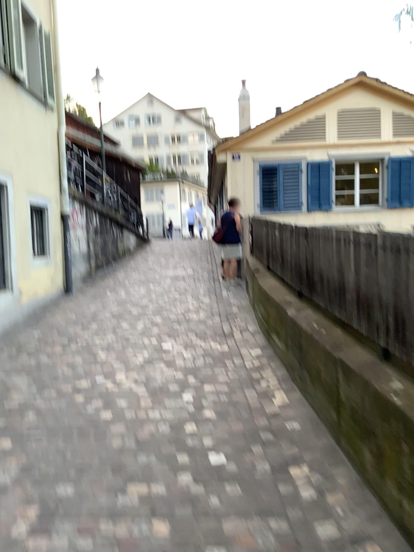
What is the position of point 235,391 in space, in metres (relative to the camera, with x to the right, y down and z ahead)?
(0.22, 0.89, 3.83)

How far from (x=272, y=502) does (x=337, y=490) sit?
336 mm

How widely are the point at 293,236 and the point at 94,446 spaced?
2.34m

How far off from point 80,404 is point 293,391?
1581 mm

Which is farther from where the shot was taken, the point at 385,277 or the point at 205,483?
the point at 205,483

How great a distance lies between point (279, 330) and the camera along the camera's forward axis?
4.41m

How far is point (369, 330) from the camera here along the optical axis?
2649mm

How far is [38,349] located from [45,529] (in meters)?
2.96

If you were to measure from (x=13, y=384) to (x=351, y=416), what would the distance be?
2.66m

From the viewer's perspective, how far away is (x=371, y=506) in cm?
231

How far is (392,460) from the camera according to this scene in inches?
82.5

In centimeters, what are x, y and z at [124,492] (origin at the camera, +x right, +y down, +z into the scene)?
(-42, 109, 250)

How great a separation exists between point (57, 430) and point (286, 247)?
2.52 meters

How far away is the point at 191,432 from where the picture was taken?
10.4ft

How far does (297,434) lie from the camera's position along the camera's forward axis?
3.09 meters

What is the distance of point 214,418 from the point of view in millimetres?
3358

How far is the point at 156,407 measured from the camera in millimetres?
3529

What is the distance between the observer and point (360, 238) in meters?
2.73

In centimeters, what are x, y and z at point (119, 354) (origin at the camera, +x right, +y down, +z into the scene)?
(-84, 75, 475)
